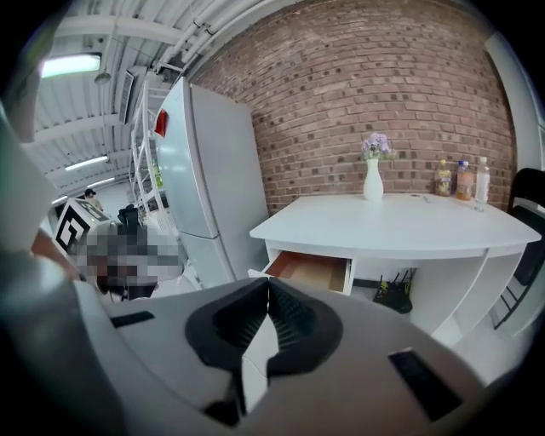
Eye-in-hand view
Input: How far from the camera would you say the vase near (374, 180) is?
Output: about 519 mm
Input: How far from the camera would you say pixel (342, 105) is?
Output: about 578 mm
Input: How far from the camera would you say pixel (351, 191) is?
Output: about 742 mm
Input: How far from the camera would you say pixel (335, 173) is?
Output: about 755 mm
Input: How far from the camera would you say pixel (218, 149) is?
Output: about 620 mm
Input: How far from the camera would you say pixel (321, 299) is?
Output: about 63 mm
